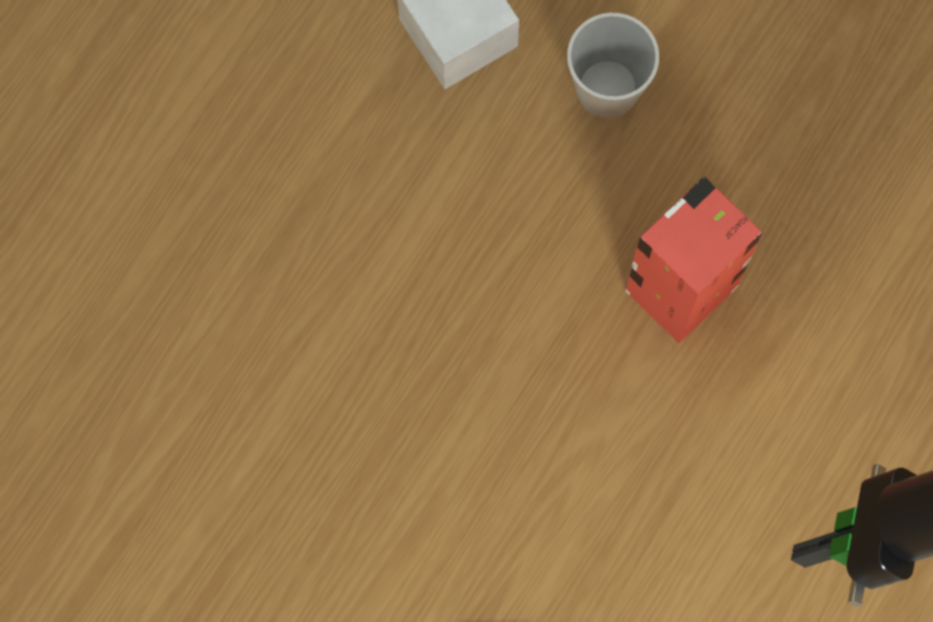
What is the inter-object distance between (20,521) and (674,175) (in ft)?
2.064

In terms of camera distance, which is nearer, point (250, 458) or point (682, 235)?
point (682, 235)

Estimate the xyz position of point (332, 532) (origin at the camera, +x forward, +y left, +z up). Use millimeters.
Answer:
(1984, 112, -185)

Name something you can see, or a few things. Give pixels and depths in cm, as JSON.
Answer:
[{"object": "box", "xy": [692, 259], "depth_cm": 185.1}]

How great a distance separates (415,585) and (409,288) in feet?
0.834

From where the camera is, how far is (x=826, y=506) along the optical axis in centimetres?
198.7

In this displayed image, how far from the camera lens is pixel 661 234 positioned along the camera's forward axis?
6.088 ft

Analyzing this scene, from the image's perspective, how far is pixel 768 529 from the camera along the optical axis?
6.506 ft

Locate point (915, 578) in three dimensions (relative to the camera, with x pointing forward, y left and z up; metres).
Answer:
(1.973, -0.373, -0.222)

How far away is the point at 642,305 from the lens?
2.018 metres

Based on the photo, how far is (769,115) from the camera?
2.066 meters

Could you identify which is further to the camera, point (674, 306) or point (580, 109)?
point (580, 109)

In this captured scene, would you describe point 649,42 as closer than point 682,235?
No

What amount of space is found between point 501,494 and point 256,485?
205 millimetres

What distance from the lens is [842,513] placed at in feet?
5.491

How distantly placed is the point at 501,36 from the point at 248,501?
1.475 ft

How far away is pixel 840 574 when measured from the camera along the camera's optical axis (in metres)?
1.974

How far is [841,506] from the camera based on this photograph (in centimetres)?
198.7
